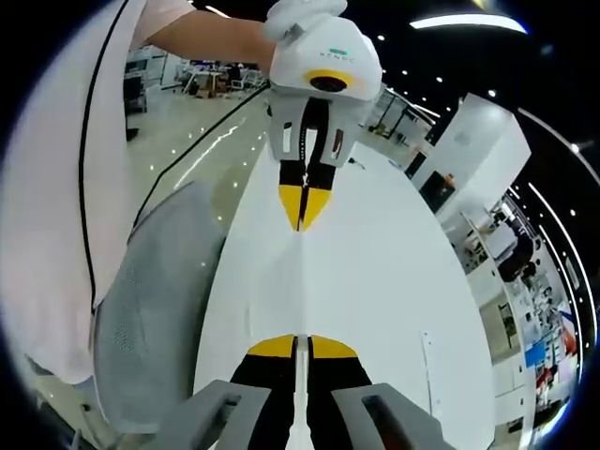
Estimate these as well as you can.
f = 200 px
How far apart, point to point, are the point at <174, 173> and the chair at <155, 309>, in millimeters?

2266 millimeters

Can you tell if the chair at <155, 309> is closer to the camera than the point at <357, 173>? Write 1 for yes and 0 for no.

1

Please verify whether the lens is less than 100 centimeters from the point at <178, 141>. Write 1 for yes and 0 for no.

0

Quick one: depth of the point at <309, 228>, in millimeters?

575 millimeters

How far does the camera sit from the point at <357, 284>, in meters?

0.503 meters

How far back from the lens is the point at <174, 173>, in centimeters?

188.3 centimeters

